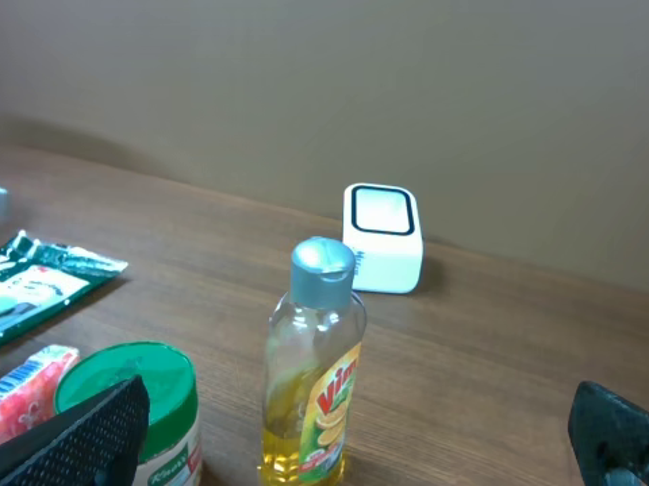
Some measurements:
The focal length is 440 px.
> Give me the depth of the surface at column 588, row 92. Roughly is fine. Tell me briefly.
Approximately 48 centimeters.
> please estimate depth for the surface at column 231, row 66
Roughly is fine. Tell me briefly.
About 63 centimeters.
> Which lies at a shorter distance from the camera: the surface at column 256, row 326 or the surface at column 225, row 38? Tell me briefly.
Going with the surface at column 256, row 326.
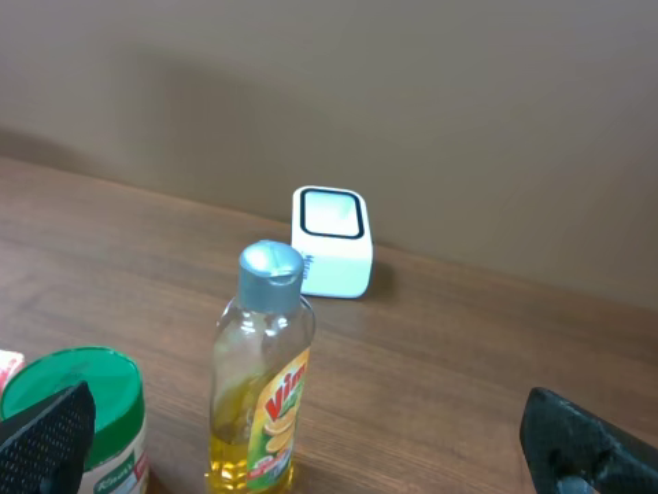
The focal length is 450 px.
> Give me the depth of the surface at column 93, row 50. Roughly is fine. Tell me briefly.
Approximately 63 centimeters.
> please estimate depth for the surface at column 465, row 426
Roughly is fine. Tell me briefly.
About 35 centimeters.
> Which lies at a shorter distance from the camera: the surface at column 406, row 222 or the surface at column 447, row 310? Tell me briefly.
Going with the surface at column 447, row 310.
